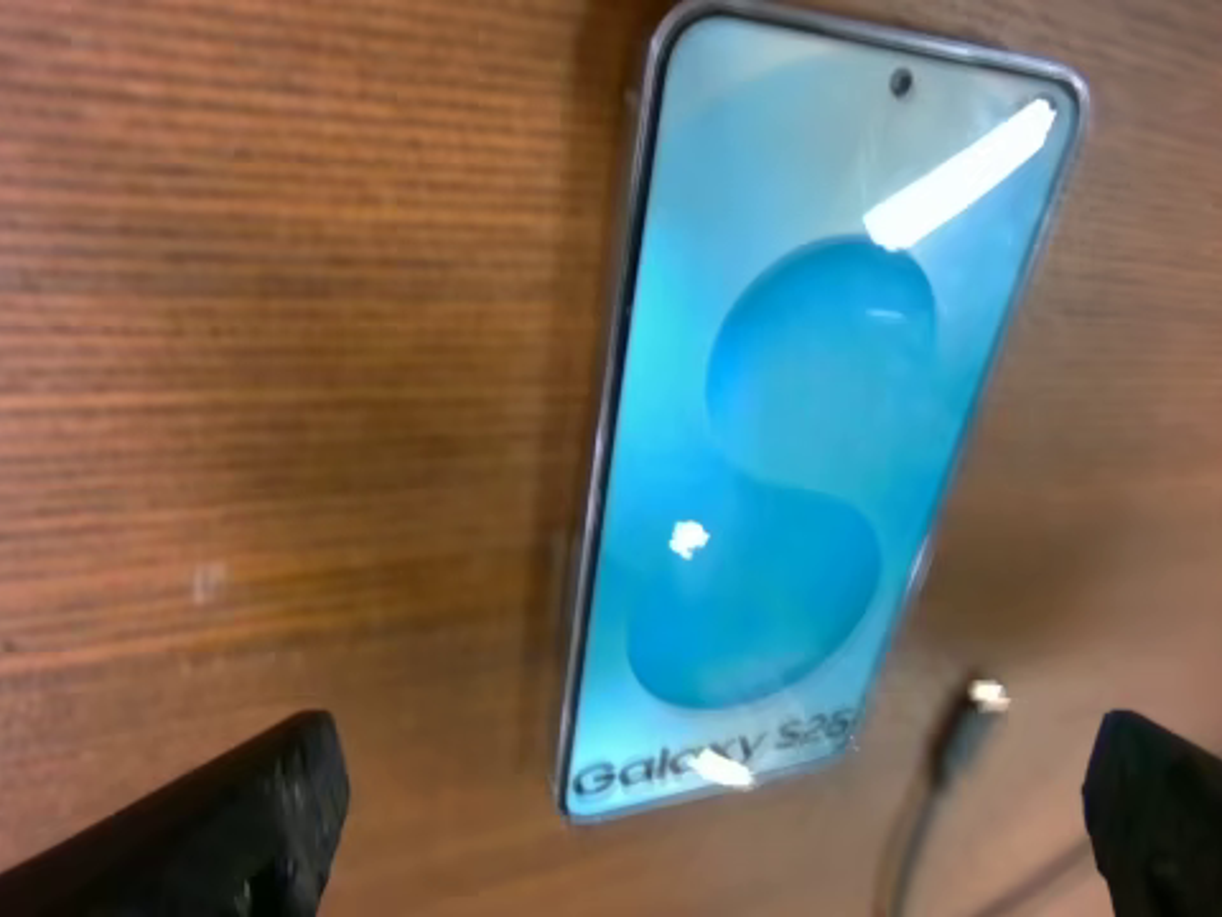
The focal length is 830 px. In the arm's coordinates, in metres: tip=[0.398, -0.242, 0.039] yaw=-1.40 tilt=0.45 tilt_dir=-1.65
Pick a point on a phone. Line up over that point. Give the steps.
Phone: pixel (856, 149)
Going straight down, the gripper lands at: (599, 540)
Offset right in the image ~ 0.040 m
Offset up in the image ~ 0.056 m
Image right, in the arm's axes = (cos(yaw), sin(yaw)) = (cos(-1.40), sin(-1.40)) = (0.170, -0.985)
Image up, in the arm's axes = (-sin(yaw), cos(yaw)) = (0.985, 0.170)
Move = offset right * image right + offset up * image up = 0.040 * (0.170, -0.985) + 0.056 * (0.985, 0.170) = (0.062, -0.030) m
Goal = tip + move = (0.398, -0.242) + (0.062, -0.030) = (0.460, -0.272) m
Length of the move = sqrt(0.062**2 + (-0.030)**2) = 0.069 m
Lined up before moving (within 0.02 m)? 0.069 >= 0.02, so no
